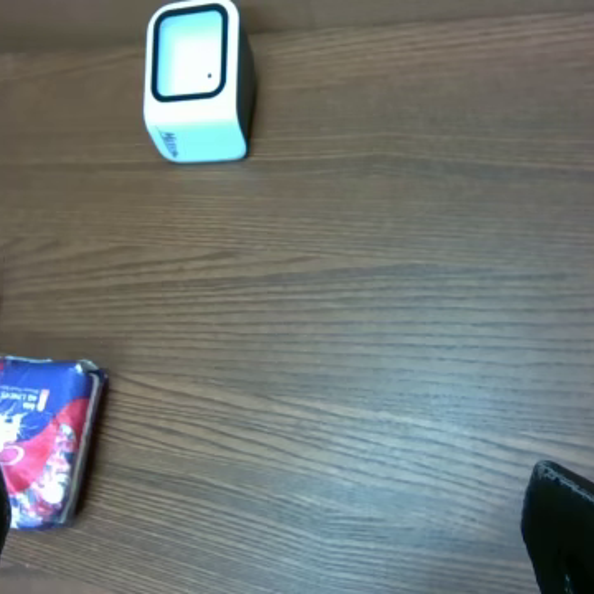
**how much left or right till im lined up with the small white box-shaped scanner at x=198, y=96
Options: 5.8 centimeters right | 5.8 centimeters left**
5.8 centimeters left

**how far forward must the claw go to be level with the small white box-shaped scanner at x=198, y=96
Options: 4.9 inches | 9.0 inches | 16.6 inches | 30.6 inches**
16.6 inches

